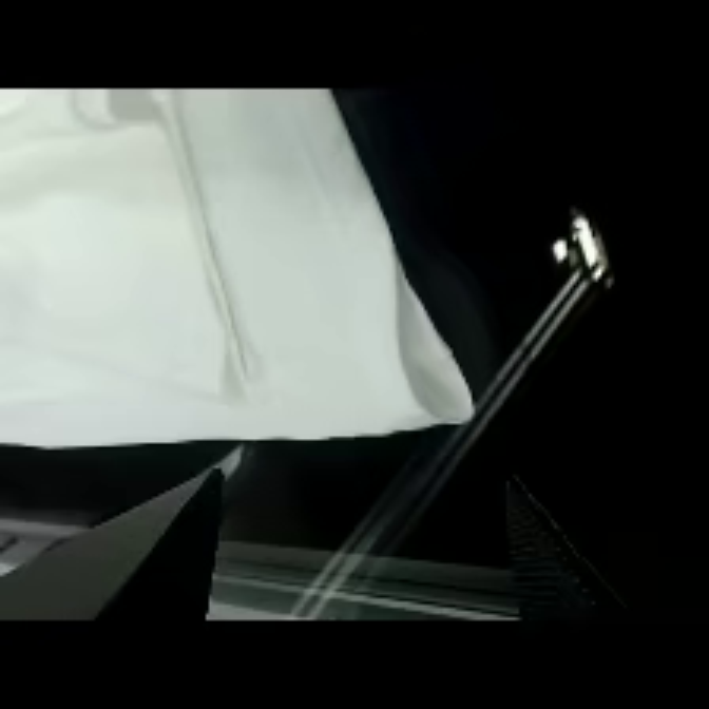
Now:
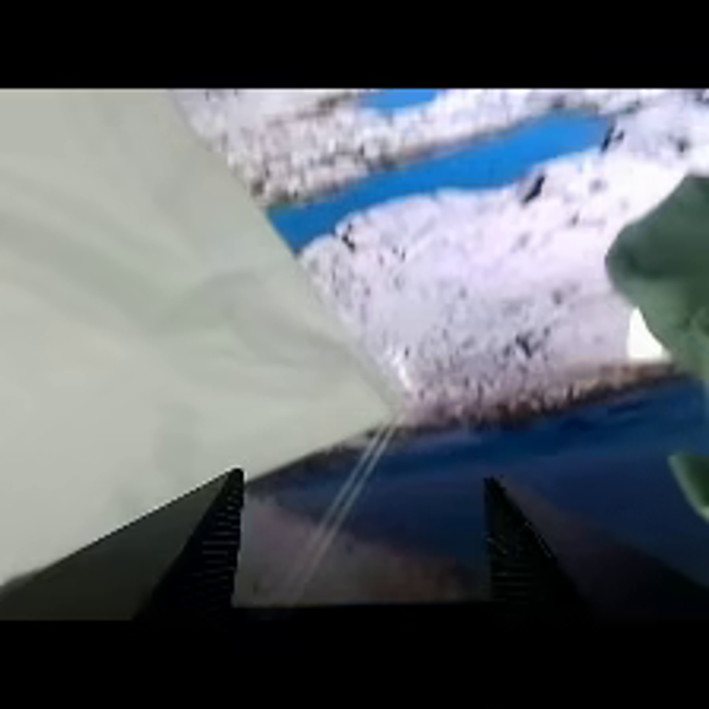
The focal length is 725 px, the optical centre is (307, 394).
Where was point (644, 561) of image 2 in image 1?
on the gripper
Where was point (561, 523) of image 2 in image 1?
on the gripper
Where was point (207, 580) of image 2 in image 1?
on the gripper
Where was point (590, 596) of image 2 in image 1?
on the gripper
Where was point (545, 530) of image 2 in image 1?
on the gripper
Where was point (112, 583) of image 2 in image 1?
on the gripper
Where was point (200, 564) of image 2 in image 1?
on the gripper
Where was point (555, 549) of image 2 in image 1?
on the gripper
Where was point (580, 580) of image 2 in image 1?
on the gripper
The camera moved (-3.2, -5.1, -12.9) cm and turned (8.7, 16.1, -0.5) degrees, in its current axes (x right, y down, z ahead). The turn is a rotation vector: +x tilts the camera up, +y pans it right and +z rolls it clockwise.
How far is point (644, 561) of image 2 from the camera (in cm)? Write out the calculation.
Match in image 1: it moves with the camera, so can't triangulate
Depth by eye ≈ 12.4 cm
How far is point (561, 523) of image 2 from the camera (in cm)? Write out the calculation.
Match in image 1: it moves with the camera, so can't triangulate
Depth by eye ≈ 14.2 cm
